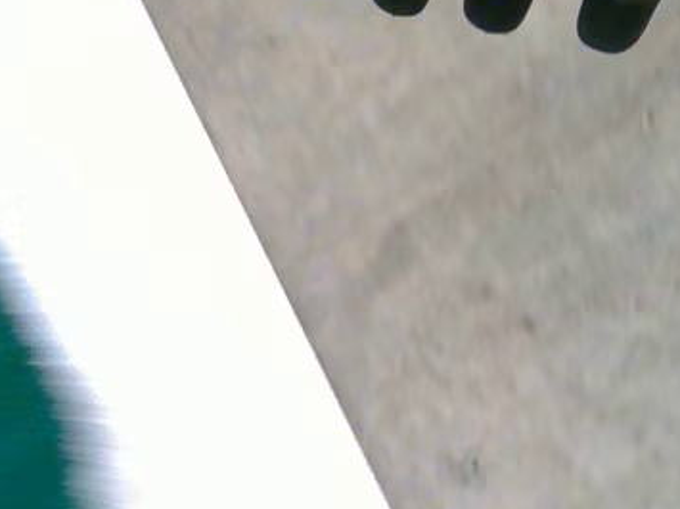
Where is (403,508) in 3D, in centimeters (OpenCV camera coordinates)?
(5.0, 20.3, 60.5)

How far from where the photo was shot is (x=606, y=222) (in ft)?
1.885

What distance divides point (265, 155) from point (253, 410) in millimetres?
282

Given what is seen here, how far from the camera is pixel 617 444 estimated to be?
0.551 metres

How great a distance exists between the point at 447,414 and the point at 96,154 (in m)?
0.331

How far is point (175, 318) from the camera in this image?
0.475 m

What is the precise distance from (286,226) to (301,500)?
26.9cm

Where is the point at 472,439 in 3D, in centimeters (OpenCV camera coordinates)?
(10.1, 14.3, 59.2)

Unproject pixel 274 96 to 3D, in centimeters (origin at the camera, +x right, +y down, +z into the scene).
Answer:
(-6.2, -14.7, 70.6)

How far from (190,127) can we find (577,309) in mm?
374

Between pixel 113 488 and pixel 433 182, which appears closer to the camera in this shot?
pixel 113 488

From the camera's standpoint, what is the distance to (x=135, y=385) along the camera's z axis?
1.308ft

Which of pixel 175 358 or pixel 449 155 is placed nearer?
pixel 175 358

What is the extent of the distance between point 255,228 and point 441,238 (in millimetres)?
174

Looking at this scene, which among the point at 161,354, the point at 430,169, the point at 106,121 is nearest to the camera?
the point at 161,354

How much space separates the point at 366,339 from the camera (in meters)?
0.637

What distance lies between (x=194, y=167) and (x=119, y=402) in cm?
31.4

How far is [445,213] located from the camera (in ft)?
2.051

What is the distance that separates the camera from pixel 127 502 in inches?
13.59

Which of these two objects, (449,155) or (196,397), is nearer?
(196,397)

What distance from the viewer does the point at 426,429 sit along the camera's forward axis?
0.607 m

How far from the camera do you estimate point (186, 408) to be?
1.411 feet

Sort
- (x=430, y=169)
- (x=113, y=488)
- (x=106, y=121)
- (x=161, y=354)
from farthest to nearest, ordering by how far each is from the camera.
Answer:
(x=430, y=169), (x=106, y=121), (x=161, y=354), (x=113, y=488)
